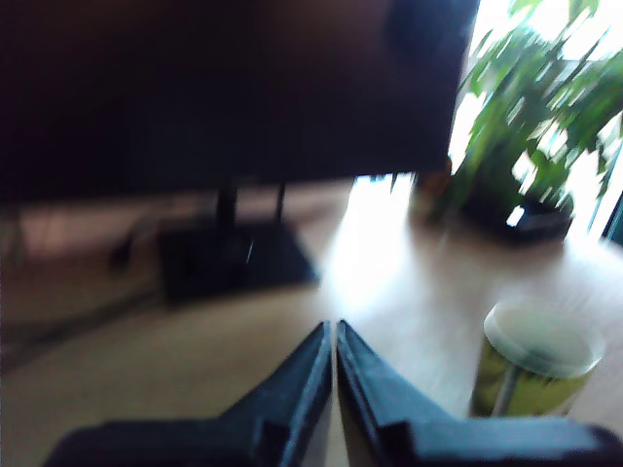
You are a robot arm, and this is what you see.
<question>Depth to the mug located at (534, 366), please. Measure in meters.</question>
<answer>0.323m</answer>
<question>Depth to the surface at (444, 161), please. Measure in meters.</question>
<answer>0.593m</answer>
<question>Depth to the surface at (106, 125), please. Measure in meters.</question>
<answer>0.387m</answer>
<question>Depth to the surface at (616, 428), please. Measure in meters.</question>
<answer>0.364m</answer>
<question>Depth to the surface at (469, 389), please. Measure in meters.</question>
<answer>0.393m</answer>
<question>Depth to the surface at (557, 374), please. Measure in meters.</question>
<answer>0.318m</answer>
